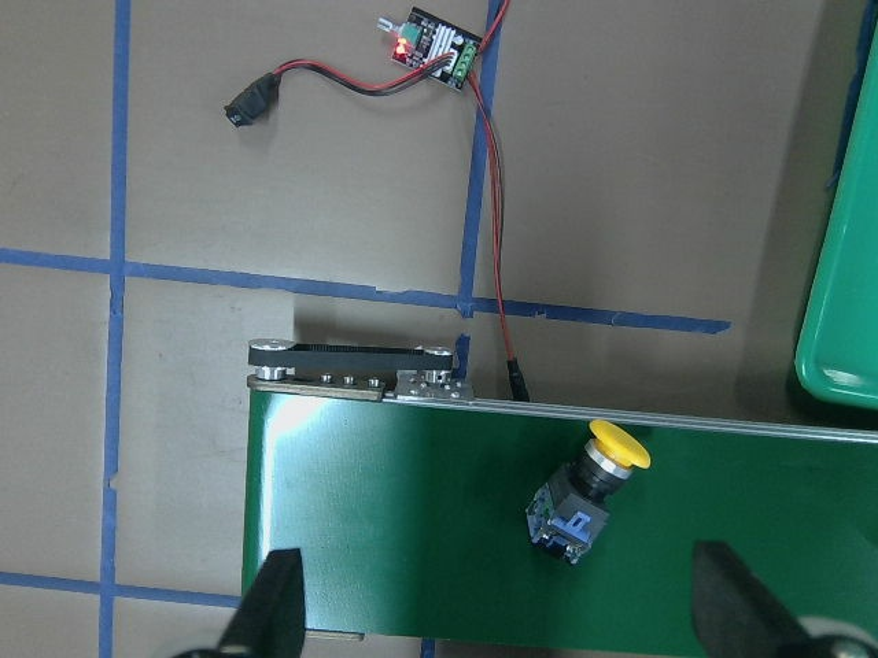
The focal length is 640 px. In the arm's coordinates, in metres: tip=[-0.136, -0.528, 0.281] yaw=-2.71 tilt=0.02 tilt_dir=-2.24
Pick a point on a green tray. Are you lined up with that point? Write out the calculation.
Green tray: at (837, 355)
Where the gripper would land: (457, 374)
Offset right in the picture ≈ 0.263 m
Offset up in the picture ≈ 0.005 m
Picture right, in the arm's axes = (cos(yaw), sin(yaw)) = (cos(-2.71), sin(-2.71)) = (-0.908, -0.418)
Picture up, in the arm's axes = (-sin(yaw), cos(yaw)) = (0.418, -0.908)
Move = offset right · picture right + offset up · picture up = 0.263 · (-0.908, -0.418) + 0.005 · (0.418, -0.908) = (-0.237, -0.114) m
New position = tip + move = (-0.136, -0.528) + (-0.237, -0.114) = (-0.373, -0.642) m
Distance to move = √((-0.237)² + (-0.114)²) = 0.263 m
Lined up (within 0.02 m)? 0.263 ≥ 0.02, so no
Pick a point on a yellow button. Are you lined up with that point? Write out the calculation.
Yellow button: at (613, 442)
Where the gripper would land: (457, 374)
Offset right in the picture ≈ 0.081 m
Offset up in the picture ≈ -0.023 m
Picture right, in the arm's axes = (cos(yaw), sin(yaw)) = (cos(-2.71), sin(-2.71)) = (-0.908, -0.418)
Picture up, in the arm's axes = (-sin(yaw), cos(yaw)) = (0.418, -0.908)
Move = offset right · picture right + offset up · picture up = 0.081 · (-0.908, -0.418) + (-0.023) · (0.418, -0.908) = (-0.083, -0.013) m
New position = tip + move = (-0.136, -0.528) + (-0.083, -0.013) = (-0.219, -0.541) m
Distance to move = √((-0.083)² + (-0.013)²) = 0.084 m
Lined up (within 0.02 m)? 0.084 ≥ 0.02, so no
